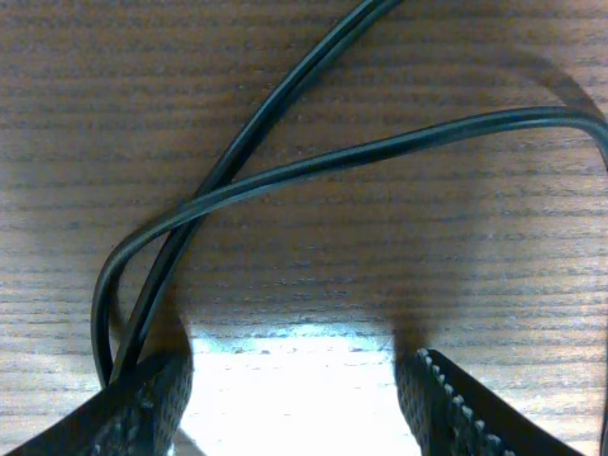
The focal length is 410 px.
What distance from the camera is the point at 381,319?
95 millimetres

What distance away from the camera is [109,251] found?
3.37 inches

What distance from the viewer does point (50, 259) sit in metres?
0.085

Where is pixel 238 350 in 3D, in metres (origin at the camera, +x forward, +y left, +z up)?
(0.095, 0.015, -0.028)

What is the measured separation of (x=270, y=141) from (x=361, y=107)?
1.9 cm

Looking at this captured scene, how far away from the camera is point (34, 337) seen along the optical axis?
3.59 inches

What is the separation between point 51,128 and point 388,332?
8.3cm

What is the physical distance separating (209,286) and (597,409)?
0.105 m

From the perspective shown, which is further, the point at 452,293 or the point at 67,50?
the point at 452,293

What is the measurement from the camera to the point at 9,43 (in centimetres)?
7.2

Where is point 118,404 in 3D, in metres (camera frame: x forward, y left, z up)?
(0.067, 0.031, -0.029)

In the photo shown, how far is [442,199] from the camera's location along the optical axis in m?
0.086

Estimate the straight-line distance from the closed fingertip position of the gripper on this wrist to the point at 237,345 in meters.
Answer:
0.014

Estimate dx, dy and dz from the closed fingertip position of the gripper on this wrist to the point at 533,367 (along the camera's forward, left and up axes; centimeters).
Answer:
(0.7, -6.0, -0.1)

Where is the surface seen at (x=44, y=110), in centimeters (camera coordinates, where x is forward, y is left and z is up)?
(7.6, 4.9, 2.2)

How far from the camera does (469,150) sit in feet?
0.273

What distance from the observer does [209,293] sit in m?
0.090

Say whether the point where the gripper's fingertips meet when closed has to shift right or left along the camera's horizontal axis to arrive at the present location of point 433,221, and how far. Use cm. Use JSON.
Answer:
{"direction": "right", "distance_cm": 3.0}

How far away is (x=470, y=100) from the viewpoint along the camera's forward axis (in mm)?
80

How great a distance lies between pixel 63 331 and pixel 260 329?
0.044 metres

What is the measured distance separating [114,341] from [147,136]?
1.88 inches
